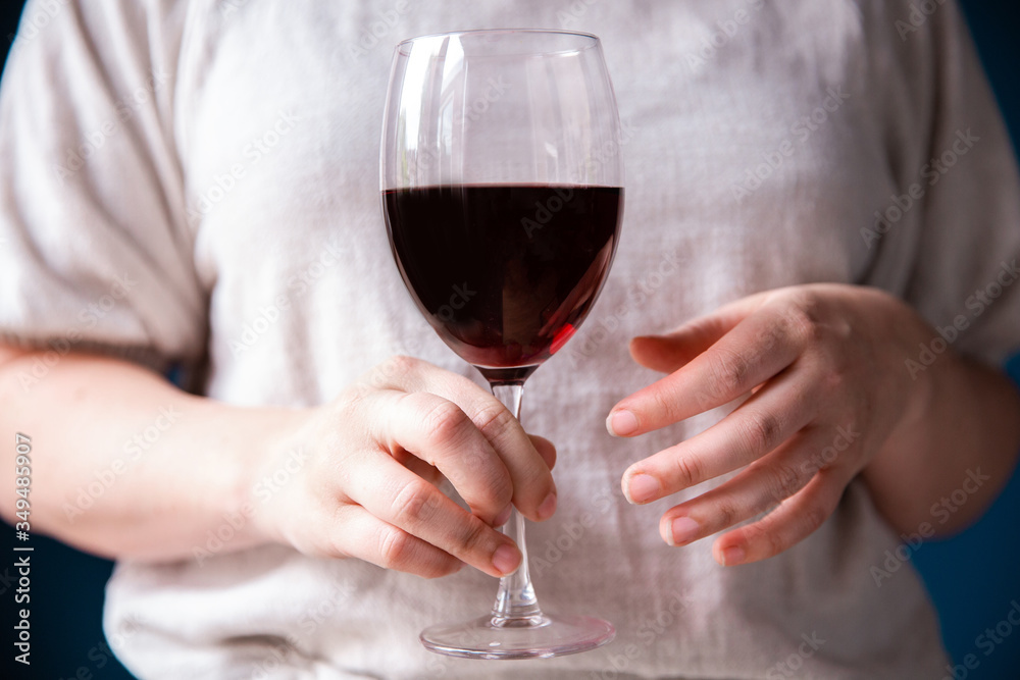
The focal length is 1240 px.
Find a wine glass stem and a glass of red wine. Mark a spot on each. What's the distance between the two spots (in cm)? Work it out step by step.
Wine glass stem: at (517, 581), depth: about 42.2 cm
Glass of red wine: at (504, 239), depth: about 38.5 cm
Difference in the image plane: about 11.4 cm
Depth difference = 42.2 - 38.5 = 3.7 cm
Distance = sqrt(difference in the image plane^2 + depth difference^2) = sqrt(11.4^2 + 3.7^2) = 12.0 cm
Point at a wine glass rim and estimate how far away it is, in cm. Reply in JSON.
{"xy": [508, 31], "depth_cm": 38.6}
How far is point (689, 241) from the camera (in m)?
0.544
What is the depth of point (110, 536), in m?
0.541
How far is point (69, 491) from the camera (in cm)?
52.9
